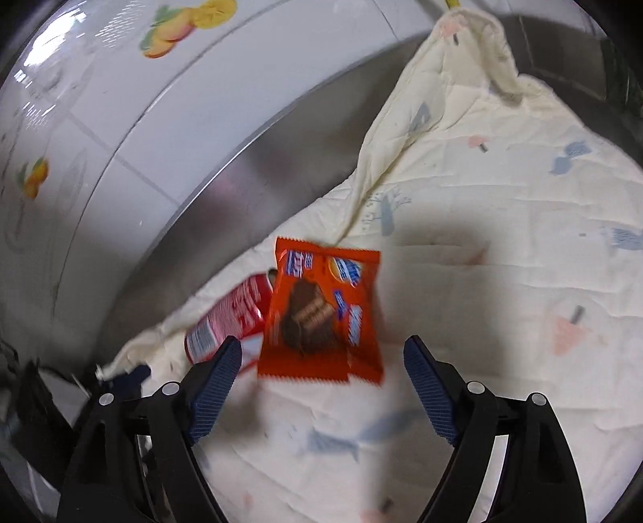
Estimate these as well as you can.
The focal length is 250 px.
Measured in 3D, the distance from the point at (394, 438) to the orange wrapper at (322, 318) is 98 mm.
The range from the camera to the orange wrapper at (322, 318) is 166 mm.
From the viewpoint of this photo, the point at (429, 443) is 119 mm away.
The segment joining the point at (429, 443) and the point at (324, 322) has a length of 110 mm.
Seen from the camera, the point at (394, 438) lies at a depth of 133 mm.
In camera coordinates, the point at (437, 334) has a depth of 152 mm.
